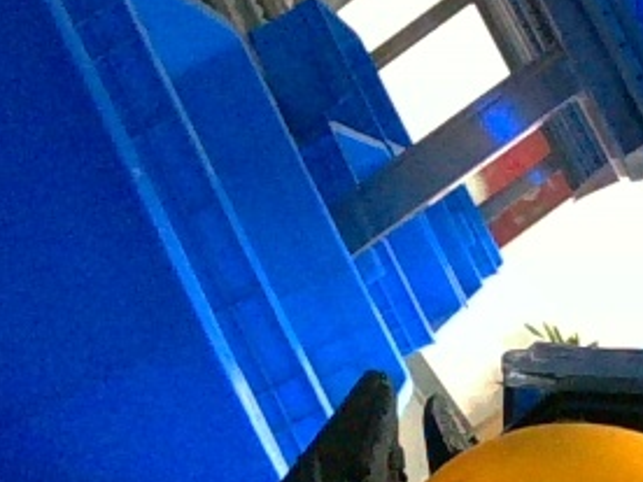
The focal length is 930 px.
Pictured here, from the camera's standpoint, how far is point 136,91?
61.4cm

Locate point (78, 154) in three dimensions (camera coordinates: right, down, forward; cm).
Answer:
(-11.5, -4.2, 47.0)

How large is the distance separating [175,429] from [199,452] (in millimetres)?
16

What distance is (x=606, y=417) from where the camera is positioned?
0.097 metres

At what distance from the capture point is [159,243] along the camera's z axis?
463 mm

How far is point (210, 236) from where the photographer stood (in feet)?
1.976

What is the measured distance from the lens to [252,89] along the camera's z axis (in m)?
0.922

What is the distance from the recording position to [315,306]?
907 mm

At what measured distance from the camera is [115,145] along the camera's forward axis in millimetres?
474

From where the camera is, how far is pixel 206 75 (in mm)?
920

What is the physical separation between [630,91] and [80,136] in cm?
61.7

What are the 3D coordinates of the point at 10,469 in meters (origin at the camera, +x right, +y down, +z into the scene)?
(-0.147, 0.109, 0.478)

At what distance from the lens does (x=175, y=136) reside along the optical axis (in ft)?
2.002

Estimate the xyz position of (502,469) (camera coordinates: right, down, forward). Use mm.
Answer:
(15, 19, 77)
